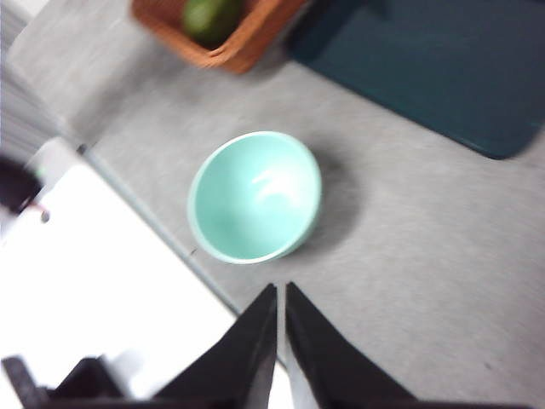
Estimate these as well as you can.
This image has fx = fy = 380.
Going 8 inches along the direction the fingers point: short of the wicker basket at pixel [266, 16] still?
yes

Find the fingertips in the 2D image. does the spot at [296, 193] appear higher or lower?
The spot at [296, 193] is higher in the 2D image.

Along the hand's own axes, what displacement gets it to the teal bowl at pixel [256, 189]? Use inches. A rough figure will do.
The TCP reaches the teal bowl at pixel [256, 189] after a tool-frame translation of 1 inch left, 2 inches down and 10 inches forward.

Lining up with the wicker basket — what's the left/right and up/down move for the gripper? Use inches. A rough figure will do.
1 inch to the left and 4 inches up, then it's aligned.

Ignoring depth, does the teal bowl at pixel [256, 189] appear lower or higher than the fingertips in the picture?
The teal bowl at pixel [256, 189] is higher in the picture.

